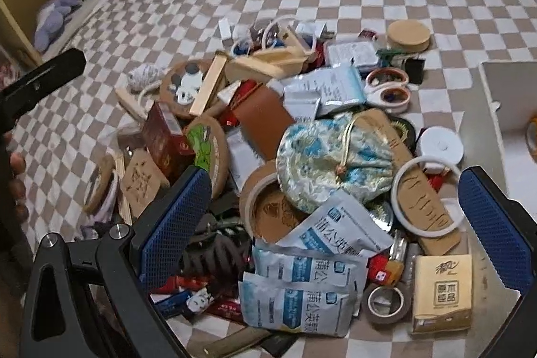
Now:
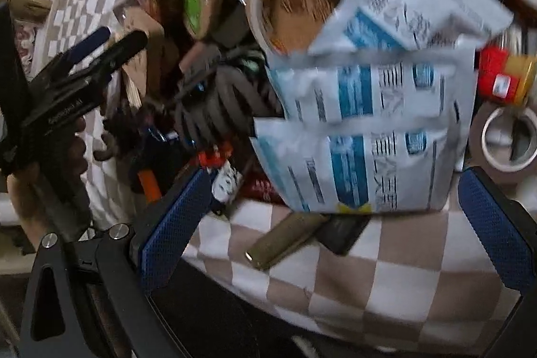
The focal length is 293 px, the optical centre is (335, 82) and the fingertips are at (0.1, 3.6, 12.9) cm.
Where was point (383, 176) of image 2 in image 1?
[311, 313]
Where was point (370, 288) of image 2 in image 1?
out of view
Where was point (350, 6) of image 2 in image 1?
[306, 226]
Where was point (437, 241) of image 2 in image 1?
[340, 355]
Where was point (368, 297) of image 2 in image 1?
out of view
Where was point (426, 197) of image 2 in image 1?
[334, 329]
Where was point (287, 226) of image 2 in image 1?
[241, 335]
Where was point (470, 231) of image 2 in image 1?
[361, 351]
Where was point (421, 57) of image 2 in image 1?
[339, 258]
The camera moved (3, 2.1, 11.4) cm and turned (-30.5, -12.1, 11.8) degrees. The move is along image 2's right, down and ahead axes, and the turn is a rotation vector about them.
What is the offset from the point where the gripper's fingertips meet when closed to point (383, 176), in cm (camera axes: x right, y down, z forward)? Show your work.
Same point in image 1: (311, 313)
Lens distortion: too large to triangulate
Estimated depth ≈ 12.1 cm
Right of the camera ≈ 2.1 cm
Down from the camera ≈ 4.1 cm
From the fingertips = (right, down, depth) − fingertips = (2.1, 4.1, 12.1) − (0.1, 3.6, 12.9) = (2.0, 0.5, -0.8) cm
Would closing now pinch that exact spot? yes
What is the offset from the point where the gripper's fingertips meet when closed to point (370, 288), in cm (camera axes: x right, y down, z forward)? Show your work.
Same point in image 1: out of view, so can't triangulate
Estimated depth ≈ 14.0 cm
Right of the camera ≈ 2.1 cm
Down from the camera ≈ 12.1 cm
From the fingertips = (right, down, depth) − fingertips = (2.1, 12.1, 14.0) − (0.1, 3.6, 12.9) = (2.0, 8.5, 1.1) cm
Would closing now pinch that exact spot? no
